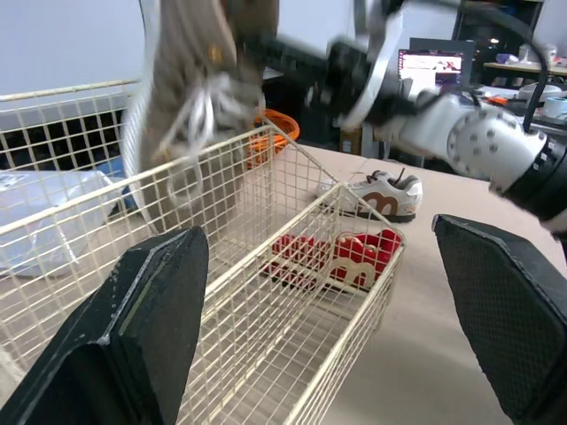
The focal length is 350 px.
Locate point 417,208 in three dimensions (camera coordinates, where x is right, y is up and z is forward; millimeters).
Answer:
(197, -2, 529)

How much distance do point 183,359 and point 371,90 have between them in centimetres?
23.3

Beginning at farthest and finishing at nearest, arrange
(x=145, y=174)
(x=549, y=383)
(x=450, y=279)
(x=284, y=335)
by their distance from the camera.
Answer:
(x=284, y=335) > (x=145, y=174) > (x=450, y=279) > (x=549, y=383)

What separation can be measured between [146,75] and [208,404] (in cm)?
24.7

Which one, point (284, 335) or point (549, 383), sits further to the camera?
point (284, 335)

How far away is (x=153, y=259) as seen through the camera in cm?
7.1

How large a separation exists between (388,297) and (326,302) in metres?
0.065

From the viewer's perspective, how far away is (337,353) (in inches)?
7.47

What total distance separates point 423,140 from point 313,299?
20.0 cm

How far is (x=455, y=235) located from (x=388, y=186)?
17.21 inches

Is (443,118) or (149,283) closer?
(149,283)

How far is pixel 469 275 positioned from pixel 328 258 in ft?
0.978

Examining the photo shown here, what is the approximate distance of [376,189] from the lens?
0.518m

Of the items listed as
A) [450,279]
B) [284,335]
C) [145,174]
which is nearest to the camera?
[450,279]

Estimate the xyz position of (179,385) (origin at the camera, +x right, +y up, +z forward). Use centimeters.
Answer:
(-2.3, -3.8, 7.4)

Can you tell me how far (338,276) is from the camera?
0.395m

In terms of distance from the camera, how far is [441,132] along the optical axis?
0.274 metres

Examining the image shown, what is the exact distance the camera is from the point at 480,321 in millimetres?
78

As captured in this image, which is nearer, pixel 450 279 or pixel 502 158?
pixel 450 279

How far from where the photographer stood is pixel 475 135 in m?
0.261

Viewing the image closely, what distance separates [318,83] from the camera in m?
0.266

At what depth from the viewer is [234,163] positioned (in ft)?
0.943

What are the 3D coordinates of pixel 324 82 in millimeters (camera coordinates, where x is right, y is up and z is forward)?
(28, 94, 265)
